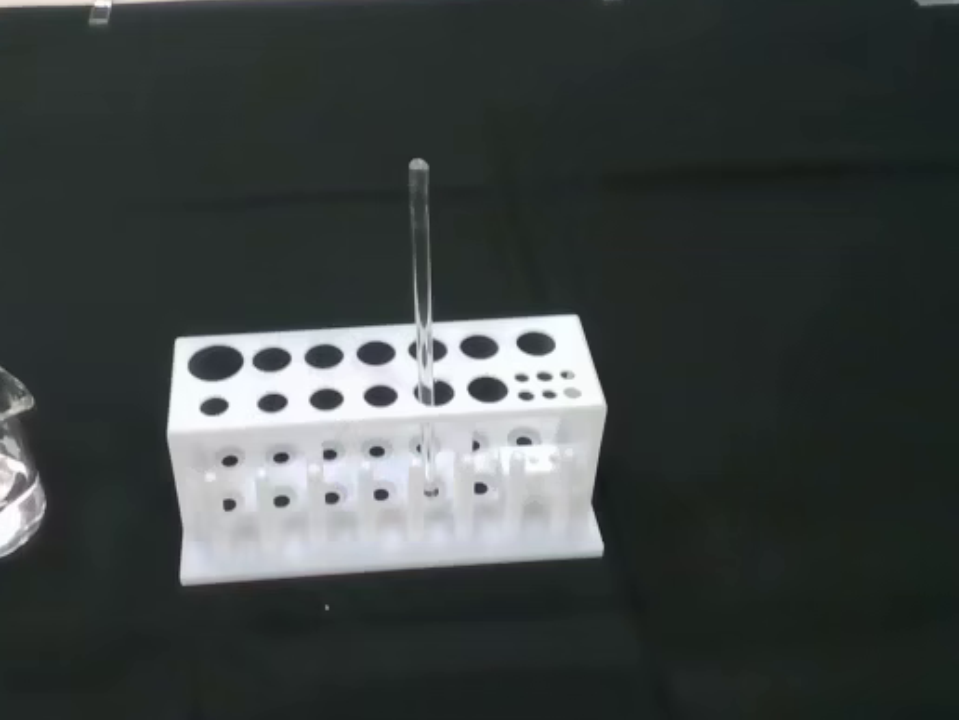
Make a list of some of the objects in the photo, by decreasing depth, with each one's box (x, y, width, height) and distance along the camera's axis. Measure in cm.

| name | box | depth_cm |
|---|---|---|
| white test tube rack | [167, 316, 439, 268] | 60.2 |
| glass stirring rod | [409, 158, 30, 339] | 48.2 |

